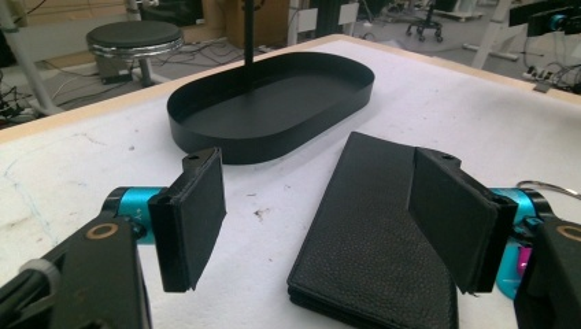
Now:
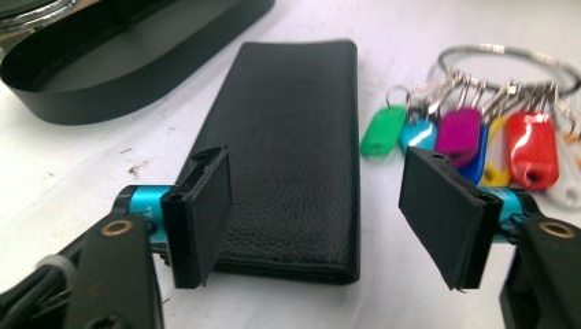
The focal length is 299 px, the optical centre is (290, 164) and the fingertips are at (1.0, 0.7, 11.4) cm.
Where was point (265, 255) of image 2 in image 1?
[383, 315]
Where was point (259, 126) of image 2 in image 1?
[372, 207]
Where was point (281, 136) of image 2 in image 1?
[390, 220]
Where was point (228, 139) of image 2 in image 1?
[346, 211]
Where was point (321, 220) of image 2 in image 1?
[429, 298]
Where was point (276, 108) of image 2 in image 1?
[383, 196]
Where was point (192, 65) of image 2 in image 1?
[305, 137]
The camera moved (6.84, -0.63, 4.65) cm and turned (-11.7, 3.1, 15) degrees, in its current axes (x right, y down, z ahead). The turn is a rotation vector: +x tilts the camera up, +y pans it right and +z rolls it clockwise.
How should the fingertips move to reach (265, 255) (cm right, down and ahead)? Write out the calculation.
Match in image 1: (383, 315)
Lens distortion: small
With the camera's turn undone = (383, 315) rotated by (11.7, -3.1, -15) degrees = (385, 219)
Parallax in x = 385 − 265 = 120 px
Pixels from centre = 385 − 290 = 95 px
Depth = (focal length × move right − pixels from centre × move ahead) / parallax = (299 × 6.84 − 95 × 4.65) / 120 = (2045.16 − 441.75) / 120 = 1603.41 / 120 = 13.4 cm
Right of the camera = (x − centre x) × depth / focal length = (265 − 290) × 13.4 / 299 = -1.1 cm
Down from the camera = (y − centre y) × depth / focal length = (255 − 164) × 13.4 / 299 = 4.1 cm
Offset = (right, down, depth) − fingertips = (-1.1, 4.1, 13.4) − (1.0, 0.7, 11.4) = (-2.1, 3.4, 2.0) cm
Between the fingers? no
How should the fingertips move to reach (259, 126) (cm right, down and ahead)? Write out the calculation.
Match in image 1: (372, 207)
Lens distortion: small
With the camera's turn undone = (372, 207) rotated by (11.7, -3.1, -15) degrees = (355, 126)
Parallax in x = 355 − 259 = 96 px
Pixels from centre = 355 − 290 = 65 px
Depth = (focal length × move right − pixels from centre × move ahead) / parallax = (299 × 6.84 − 65 × 4.65) / 96 = (2045.16 − 302.25) / 96 = 1742.91 / 96 = 18.2 cm
Right of the camera = (x − centre x) × depth / focal length = (259 − 290) × 18.2 / 299 = -1.9 cm
Down from the camera = (y − centre y) × depth / focal length = (126 − 164) × 18.2 / 299 = -2.3 cm
Offset = (right, down, depth) − fingertips = (-1.9, -2.3, 18.2) − (1.0, 0.7, 11.4) = (-2.9, -3.0, 6.8) cm
Between the fingers? no
